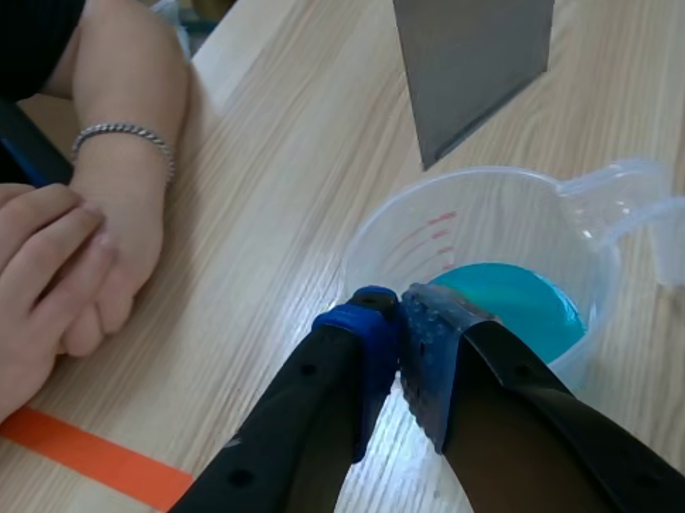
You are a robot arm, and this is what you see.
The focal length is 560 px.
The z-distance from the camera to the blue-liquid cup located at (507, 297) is 0.242 m.
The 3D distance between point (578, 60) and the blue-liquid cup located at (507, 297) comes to 0.207 m.
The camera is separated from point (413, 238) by 0.230 m.
